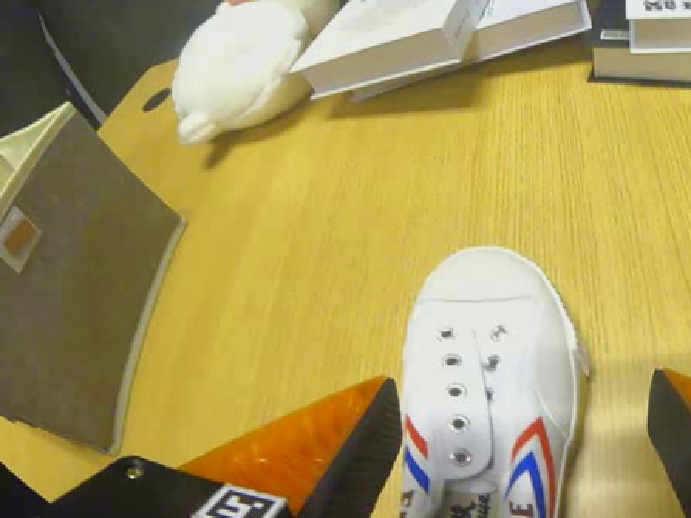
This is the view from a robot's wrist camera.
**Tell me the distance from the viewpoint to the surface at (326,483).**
It's 4.1 in away.

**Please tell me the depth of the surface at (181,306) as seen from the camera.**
Depth: 17.1 in.

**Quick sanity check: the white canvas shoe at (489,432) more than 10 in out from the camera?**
no

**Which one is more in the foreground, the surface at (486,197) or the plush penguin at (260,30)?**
The surface at (486,197) is closest.

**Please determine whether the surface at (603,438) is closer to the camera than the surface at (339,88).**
yes

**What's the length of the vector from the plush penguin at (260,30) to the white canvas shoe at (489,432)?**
Estimated: 18.2 in.

